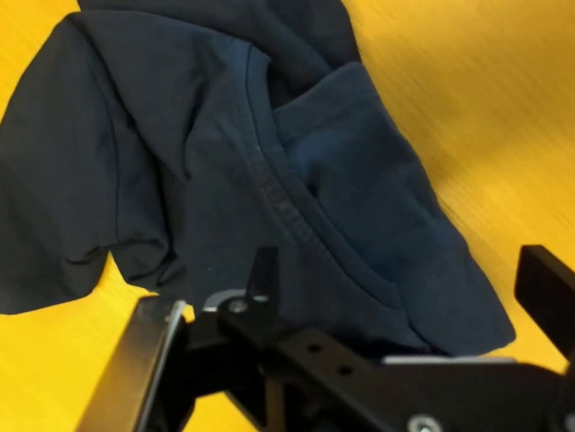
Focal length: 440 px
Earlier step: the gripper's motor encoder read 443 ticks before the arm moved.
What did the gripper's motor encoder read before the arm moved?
443 ticks

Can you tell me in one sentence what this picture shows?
A dark navy garment lies crumpled on a yellow surface, with parts of a black gripper in the foreground.

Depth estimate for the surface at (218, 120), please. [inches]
9.2 inches

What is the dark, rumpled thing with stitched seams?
It is a piece of dark navy clothing, possibly a T-shirt.

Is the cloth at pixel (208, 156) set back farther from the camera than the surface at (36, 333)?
No

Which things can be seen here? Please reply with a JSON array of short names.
["dark navy garment", "yellow surface", "black gripper"]

